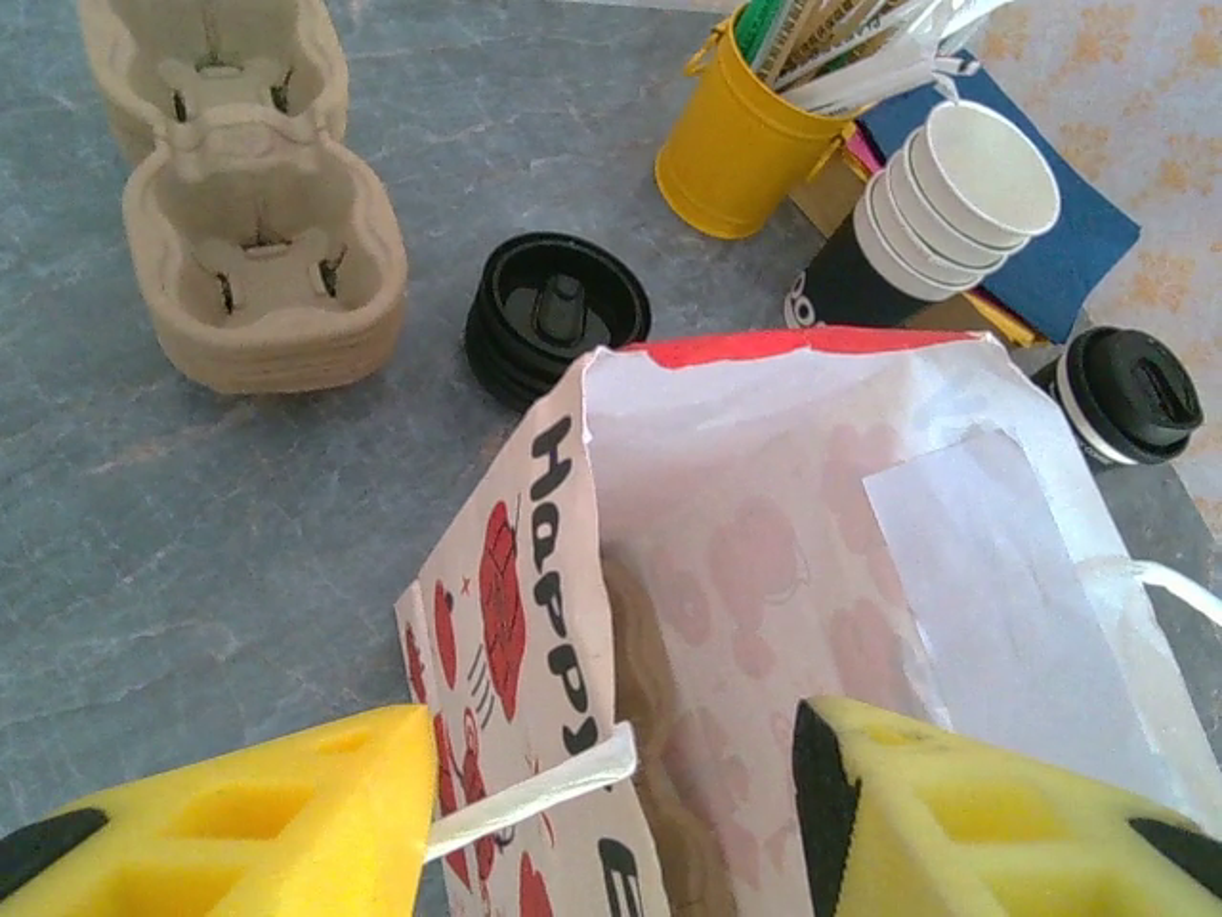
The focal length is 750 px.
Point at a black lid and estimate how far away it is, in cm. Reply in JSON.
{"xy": [558, 297], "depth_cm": 40.0}
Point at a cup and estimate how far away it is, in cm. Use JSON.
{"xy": [990, 182], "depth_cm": 38.8}
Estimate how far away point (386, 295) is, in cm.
32.5
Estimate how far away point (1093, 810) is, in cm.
6.3
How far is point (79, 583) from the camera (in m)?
0.320
